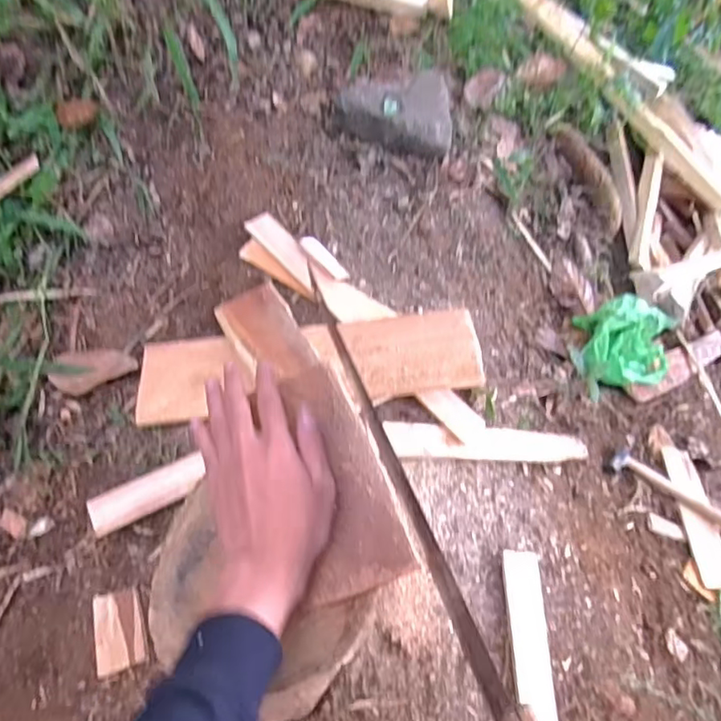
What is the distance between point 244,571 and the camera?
0.392m

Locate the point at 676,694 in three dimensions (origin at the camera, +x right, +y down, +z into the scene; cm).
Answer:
(36.2, 38.2, 67.0)

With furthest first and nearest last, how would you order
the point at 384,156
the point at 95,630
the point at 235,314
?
the point at 384,156 > the point at 235,314 > the point at 95,630

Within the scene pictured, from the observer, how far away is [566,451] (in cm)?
75.1

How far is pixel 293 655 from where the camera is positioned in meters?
0.424

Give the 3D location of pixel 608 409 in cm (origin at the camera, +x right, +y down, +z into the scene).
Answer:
(39.0, 7.8, 92.2)

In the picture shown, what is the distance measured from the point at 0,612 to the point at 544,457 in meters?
0.644

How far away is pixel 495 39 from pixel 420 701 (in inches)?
40.45

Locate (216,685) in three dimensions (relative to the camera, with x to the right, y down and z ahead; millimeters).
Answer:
(-76, 172, 310)

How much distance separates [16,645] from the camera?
59.8cm

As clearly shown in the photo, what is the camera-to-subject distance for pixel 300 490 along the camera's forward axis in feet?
1.387

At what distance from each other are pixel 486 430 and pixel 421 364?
117mm

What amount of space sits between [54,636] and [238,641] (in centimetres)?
36.6

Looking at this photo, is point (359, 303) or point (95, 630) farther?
point (359, 303)

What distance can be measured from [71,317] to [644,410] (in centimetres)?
85.7

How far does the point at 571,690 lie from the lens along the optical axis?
23.30 inches

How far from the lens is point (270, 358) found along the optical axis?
2.219 ft

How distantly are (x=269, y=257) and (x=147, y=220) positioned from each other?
0.181m

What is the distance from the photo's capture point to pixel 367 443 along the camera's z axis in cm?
49.2

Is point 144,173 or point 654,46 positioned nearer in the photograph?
point 144,173

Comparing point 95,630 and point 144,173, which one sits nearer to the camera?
point 95,630

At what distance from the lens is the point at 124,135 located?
0.800 metres

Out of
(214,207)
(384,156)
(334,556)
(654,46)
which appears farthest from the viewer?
(654,46)
